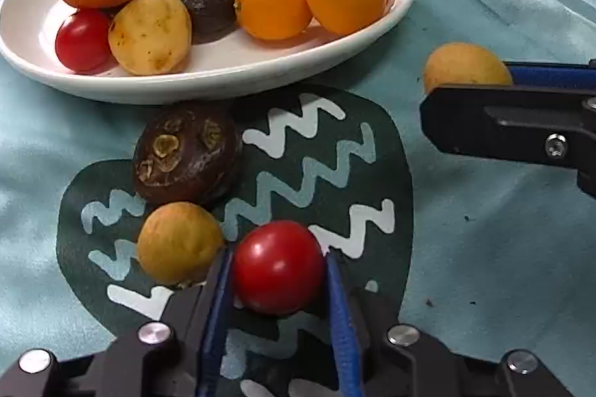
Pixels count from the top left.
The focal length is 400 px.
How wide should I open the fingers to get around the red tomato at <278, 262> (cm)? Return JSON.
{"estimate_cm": 2.7}
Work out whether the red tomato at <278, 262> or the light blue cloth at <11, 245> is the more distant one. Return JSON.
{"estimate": "light blue cloth"}
